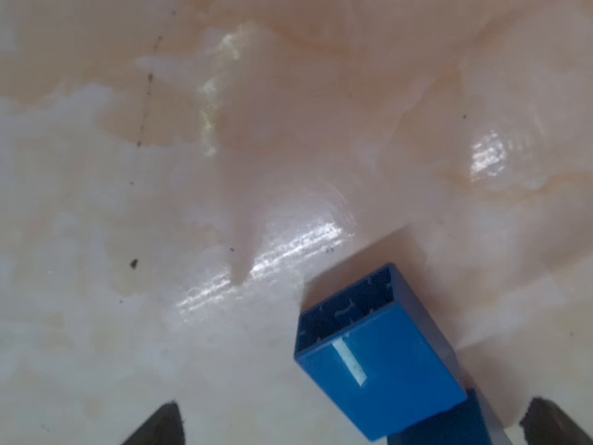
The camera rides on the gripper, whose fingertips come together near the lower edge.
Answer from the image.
Question: Starting from the current fingertip position, how should the arm move in the gripper frame to reach the blue block at (375, 354) in inches?
Answer: Right: 0.3 inches / up: 0.2 inches / forward: 0.6 inches

